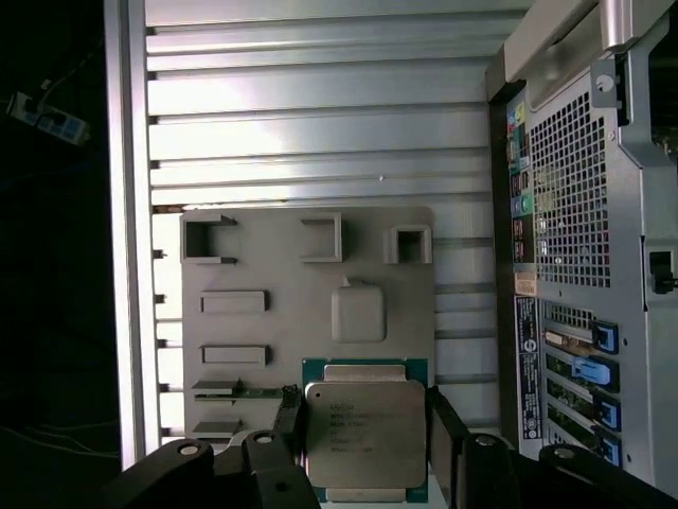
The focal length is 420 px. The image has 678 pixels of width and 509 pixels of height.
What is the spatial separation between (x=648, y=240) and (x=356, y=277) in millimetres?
213

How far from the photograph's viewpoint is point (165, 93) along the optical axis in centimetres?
37.1

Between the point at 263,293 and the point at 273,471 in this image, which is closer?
the point at 273,471

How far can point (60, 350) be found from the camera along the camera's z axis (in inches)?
47.62

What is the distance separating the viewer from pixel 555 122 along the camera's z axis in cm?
27.0

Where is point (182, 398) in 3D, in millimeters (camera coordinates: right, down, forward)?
(-137, 121, 372)

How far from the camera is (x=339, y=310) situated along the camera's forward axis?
223mm

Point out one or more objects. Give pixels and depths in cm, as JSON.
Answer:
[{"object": "grey fixture plate", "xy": [266, 276], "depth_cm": 36.3}, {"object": "cpu", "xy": [366, 433], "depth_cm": 14.9}, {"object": "ribbed worktop", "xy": [319, 106], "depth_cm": 36.7}]

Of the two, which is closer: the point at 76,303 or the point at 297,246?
the point at 297,246

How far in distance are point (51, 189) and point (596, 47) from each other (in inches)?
53.93

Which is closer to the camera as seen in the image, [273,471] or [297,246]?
[273,471]

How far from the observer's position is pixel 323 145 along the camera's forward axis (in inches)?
14.45

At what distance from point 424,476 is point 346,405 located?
0.038 metres

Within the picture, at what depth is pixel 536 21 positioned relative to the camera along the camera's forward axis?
25.8cm

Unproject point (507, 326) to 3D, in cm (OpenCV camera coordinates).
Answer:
(14.2, 5.3, 34.7)

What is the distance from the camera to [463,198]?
0.364m

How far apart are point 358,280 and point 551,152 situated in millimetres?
175

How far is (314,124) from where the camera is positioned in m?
0.367
